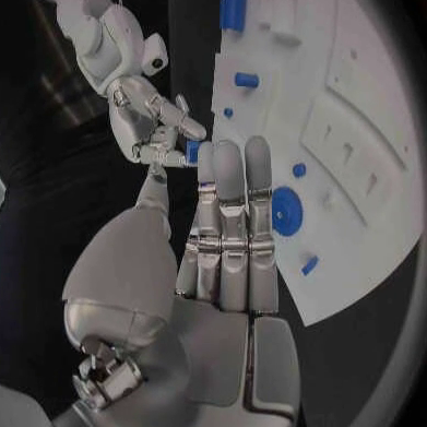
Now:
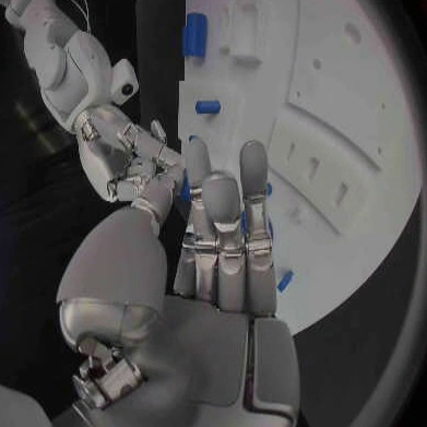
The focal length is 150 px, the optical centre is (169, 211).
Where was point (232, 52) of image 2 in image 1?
[272, 29]
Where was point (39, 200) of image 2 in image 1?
[65, 169]
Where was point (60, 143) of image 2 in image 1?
[85, 115]
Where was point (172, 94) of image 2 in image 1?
[206, 66]
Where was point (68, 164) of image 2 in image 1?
[93, 135]
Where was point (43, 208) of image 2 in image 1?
[68, 176]
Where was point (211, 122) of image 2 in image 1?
[248, 97]
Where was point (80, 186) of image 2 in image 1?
[106, 156]
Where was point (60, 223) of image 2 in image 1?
[85, 191]
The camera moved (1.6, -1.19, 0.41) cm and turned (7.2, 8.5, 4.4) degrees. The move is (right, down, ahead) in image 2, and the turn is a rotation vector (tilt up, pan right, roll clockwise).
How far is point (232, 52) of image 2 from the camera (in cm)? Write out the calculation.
Match in image 1: (272, 29)
Lens distortion: too large to triangulate
Depth by eye ≈ 13.1 cm
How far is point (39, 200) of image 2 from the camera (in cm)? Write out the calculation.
Match in image 1: (65, 169)
Lens distortion: too large to triangulate
Depth by eye ≈ 111.7 cm
